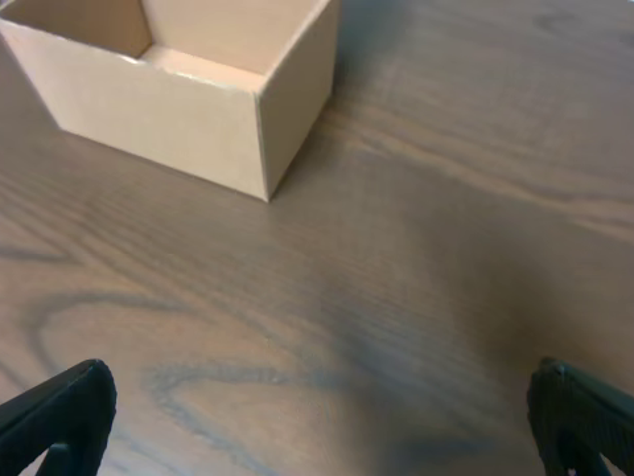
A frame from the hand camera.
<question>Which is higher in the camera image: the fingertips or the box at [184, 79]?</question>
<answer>The box at [184, 79].</answer>
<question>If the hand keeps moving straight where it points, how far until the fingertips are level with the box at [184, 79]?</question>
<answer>0.192 metres.</answer>
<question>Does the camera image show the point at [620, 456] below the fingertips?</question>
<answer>Yes.</answer>
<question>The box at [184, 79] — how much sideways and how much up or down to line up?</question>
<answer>Left: 0.079 metres, then up: 0.051 metres.</answer>
